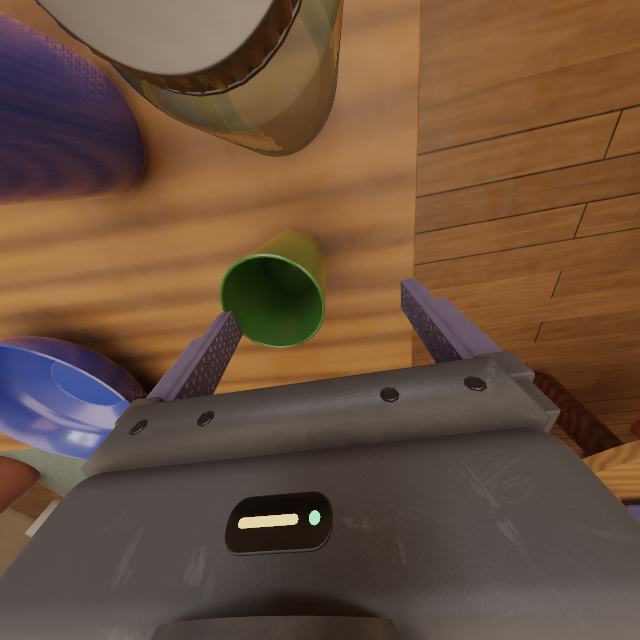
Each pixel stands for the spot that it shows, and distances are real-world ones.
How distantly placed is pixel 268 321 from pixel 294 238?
0.069 metres

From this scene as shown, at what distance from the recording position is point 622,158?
756 mm

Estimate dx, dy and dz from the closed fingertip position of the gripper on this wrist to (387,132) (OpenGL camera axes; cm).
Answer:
(5.3, 13.4, -1.8)

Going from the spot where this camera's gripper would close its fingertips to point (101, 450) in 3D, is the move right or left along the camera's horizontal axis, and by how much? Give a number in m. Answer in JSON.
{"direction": "left", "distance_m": 0.056}

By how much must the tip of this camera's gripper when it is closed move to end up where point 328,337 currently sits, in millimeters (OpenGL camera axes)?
(13, -29, -120)

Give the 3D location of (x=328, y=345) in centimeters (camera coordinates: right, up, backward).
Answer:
(1.0, -3.1, -27.9)

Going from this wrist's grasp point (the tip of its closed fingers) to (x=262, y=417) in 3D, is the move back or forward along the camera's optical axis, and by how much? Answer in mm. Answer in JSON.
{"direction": "back", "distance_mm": 93}

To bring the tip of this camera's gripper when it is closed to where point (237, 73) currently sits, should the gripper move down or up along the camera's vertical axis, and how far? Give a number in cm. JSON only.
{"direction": "up", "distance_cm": 6.0}

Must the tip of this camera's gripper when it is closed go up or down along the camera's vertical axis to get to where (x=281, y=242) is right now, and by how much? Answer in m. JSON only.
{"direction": "up", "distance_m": 0.047}

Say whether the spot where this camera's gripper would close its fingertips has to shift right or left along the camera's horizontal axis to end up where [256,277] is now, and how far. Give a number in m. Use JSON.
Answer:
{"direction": "left", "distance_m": 0.053}

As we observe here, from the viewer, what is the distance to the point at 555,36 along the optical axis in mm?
623

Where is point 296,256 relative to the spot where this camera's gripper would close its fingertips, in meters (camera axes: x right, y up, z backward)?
(-0.012, 0.032, 0.013)

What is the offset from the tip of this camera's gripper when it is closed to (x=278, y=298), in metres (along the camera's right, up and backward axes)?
(-0.037, 0.013, -0.062)

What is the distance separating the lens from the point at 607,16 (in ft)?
1.973

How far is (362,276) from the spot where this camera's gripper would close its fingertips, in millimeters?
98

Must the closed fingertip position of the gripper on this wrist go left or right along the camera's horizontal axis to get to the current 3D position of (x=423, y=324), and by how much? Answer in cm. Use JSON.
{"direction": "right", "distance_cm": 5.4}

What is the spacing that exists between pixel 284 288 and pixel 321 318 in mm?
94

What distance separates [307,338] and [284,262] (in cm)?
9.1

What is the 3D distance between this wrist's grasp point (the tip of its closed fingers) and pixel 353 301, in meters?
0.102

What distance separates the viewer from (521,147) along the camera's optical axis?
750 mm
